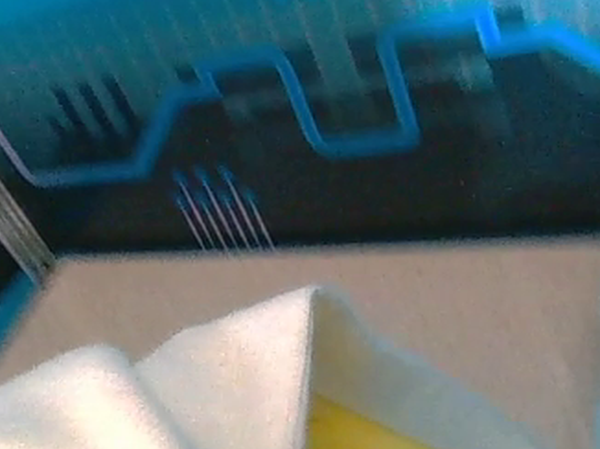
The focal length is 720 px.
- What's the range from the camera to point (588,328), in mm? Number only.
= 754
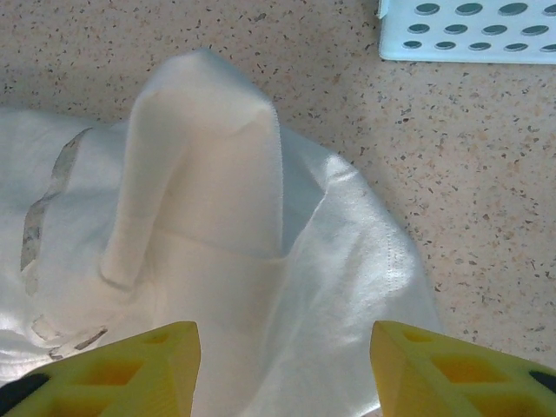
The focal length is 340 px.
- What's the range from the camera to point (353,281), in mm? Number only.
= 172
